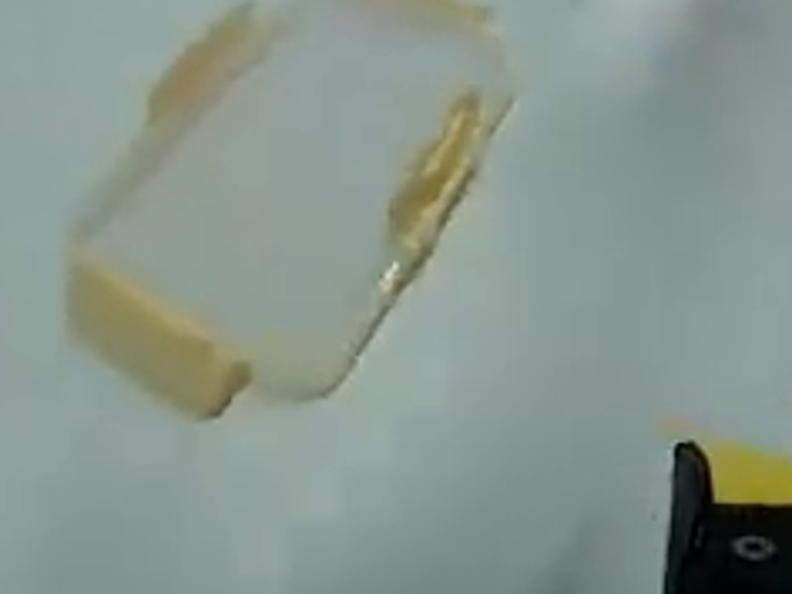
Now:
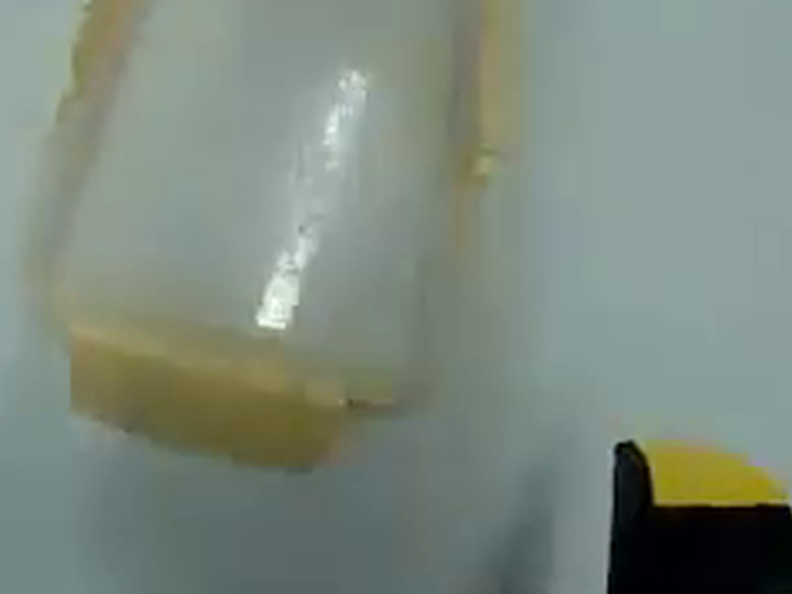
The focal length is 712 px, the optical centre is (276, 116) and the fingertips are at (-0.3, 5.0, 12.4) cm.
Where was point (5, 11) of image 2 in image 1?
[124, 70]
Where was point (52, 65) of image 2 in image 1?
[135, 109]
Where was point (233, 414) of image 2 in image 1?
[162, 354]
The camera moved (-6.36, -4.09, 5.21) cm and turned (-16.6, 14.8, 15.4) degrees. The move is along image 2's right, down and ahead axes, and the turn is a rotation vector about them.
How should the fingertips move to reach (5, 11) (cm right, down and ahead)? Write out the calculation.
Same point in image 1: (124, 70)
Lens distortion: too large to triangulate
Depth by eye ≈ 20.2 cm
Right of the camera ≈ -8.2 cm
Down from the camera ≈ -3.2 cm
From the fingertips = (right, down, depth) - fingertips = (-8.2, -3.2, 20.2) - (-0.3, 5.0, 12.4) = (-7.9, -8.2, 7.8) cm
Would closing now pinch that exact spot? no
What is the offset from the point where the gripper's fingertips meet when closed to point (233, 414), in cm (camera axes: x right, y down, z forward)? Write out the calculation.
Same point in image 1: (162, 354)
Lens distortion: significant, but it mostly cancels in the depth
Corrected for the turn = (162, 354) rotated by (16.6, -14.8, -15.4) degrees = (18, 195)
Parallax in y = 195 - 414 = -219 px
Pixels from centre = 195 - 116 = 79 px
Depth = (focal length × move down - pixels from centre × move ahead) / parallax = (712 × (-4.09) - 79 × 5.21) / (-219) = (-2912.08 - 411.59) / (-219) = -3323.67 / (-219) = 15.2 cm
Right of the camera ≈ -1.0 cm
Down from the camera ≈ 6.8 cm
From the fingertips = (right, down, depth) - fingertips = (-1.0, 6.8, 15.2) - (-0.3, 5.0, 12.4) = (-0.7, 1.8, 2.8) cm
Would closing now pinch that exact spot? no
